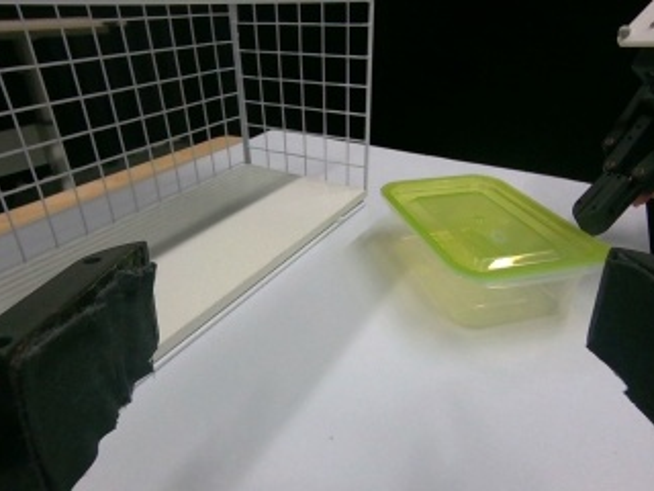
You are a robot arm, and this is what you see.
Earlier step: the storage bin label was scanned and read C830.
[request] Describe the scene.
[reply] A clear plastic box with a see-through green lid sits on a white tabletop, next to a white wire rack with a pale board at its base. Dark gripper fingers show at the left and right edges, and part of another dark mechanical arm is at the upper right. The background is mostly black.
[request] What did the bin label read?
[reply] The bin label read C830.
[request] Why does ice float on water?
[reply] Ice floats because it is less dense than liquid water.
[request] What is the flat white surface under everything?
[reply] Table
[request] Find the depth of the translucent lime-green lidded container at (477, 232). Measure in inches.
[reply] approx. 12.4in
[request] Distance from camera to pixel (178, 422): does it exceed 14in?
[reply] no
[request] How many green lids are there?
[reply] Just one.
